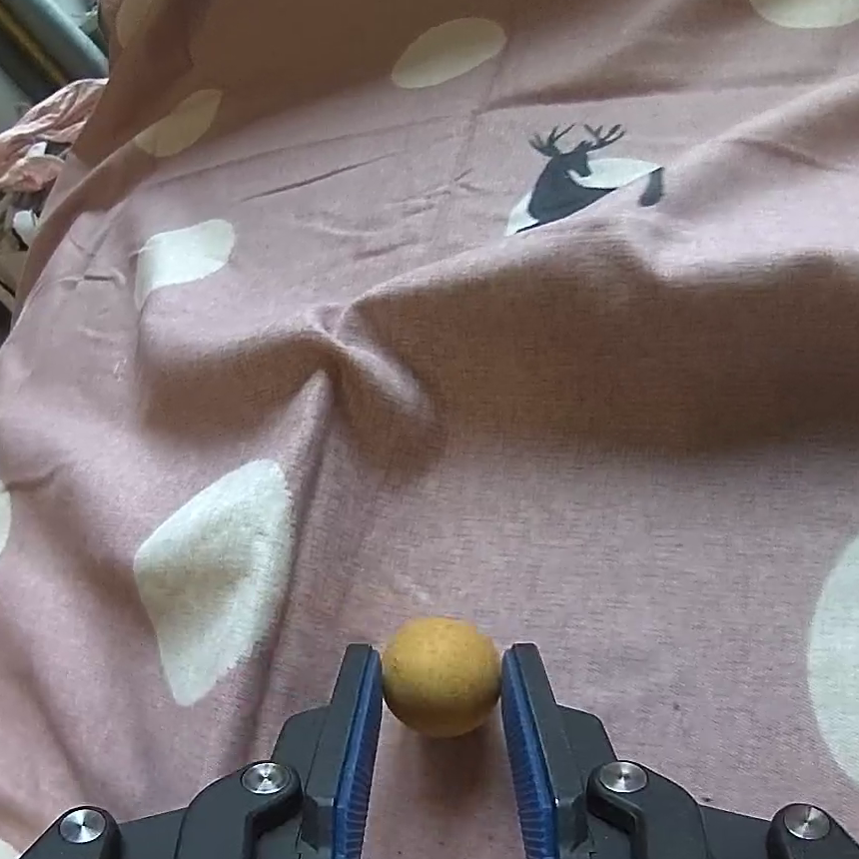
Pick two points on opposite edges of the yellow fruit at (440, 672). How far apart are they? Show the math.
Actual size ~ 2.5 cm
Edge pixels: (440, 617), (440, 737)
Apparent size = 737 - 617 = 120 px
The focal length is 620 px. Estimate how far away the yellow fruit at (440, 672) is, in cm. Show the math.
Depth = focal length * actual size / apparent size = 620 * 2.5 / 120 = 12.9 cm
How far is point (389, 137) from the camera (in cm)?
25.5
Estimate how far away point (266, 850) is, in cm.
6.8
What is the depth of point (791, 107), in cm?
15.2
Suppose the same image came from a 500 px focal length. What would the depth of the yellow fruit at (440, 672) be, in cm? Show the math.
Depth = focal length * actual size / apparent size = 500 * 2.5 / 120 = 10.4 cm
